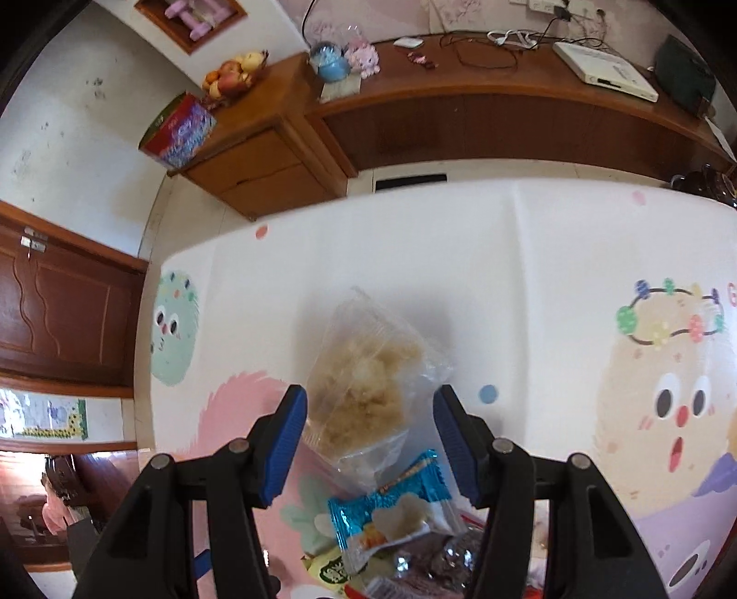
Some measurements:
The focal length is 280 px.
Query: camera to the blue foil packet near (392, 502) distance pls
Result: Maybe 11.7cm.
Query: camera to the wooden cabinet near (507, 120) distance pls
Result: Maybe 61.3cm.
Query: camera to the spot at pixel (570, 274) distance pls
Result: Maybe 13.0cm.
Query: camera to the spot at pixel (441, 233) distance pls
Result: Maybe 15.8cm.
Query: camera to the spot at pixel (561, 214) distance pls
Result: Maybe 13.5cm.
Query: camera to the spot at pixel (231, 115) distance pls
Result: Maybe 60.4cm.
